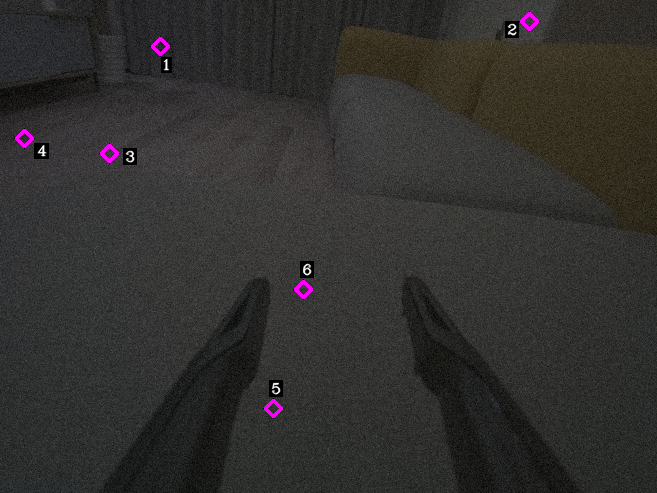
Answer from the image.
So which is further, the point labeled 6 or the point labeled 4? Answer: The point labeled 4.
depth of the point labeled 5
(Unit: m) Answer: 0.18 metres.
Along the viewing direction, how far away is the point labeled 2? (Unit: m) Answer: 1.72 metres.
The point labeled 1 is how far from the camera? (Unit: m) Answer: 3.30 metres.
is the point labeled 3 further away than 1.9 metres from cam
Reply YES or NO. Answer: NO.
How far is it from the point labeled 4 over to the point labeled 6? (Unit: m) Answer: 1.92 metres.
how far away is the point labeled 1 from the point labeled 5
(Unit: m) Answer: 4.07 metres.
